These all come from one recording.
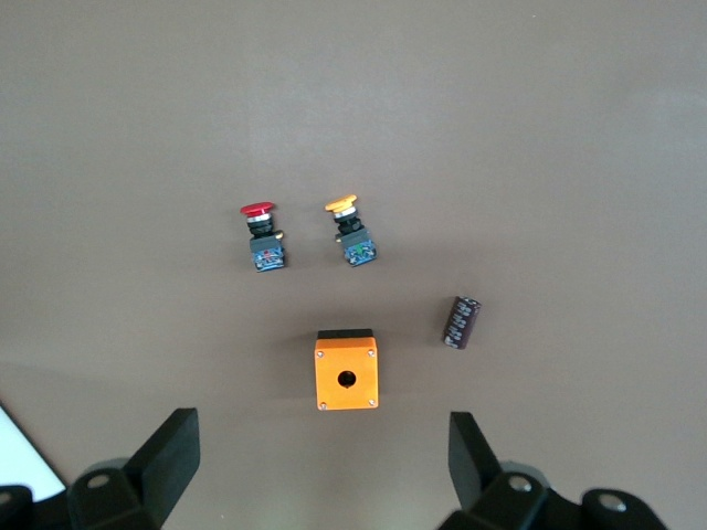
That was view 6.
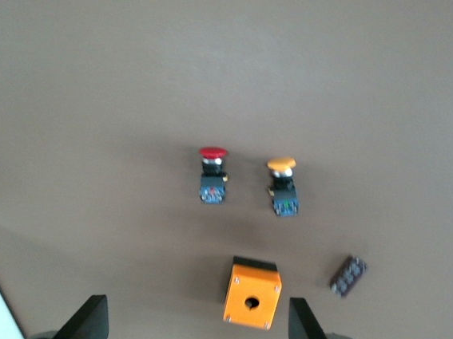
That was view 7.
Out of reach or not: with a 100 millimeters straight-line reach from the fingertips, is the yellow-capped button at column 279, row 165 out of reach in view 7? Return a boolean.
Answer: true
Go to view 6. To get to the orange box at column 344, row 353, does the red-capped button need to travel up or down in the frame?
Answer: down
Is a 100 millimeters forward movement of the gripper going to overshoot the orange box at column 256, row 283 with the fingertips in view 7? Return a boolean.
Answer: false
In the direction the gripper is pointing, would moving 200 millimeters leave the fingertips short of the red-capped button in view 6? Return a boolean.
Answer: true
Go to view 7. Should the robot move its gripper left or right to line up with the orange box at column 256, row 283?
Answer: right
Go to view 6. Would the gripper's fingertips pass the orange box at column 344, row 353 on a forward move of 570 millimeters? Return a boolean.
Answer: true
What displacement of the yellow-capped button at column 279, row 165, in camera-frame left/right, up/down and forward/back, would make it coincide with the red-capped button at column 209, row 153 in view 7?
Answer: 97 millimeters to the left, 16 millimeters up, 3 millimeters back
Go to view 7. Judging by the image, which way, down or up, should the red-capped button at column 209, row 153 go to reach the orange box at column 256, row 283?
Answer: down
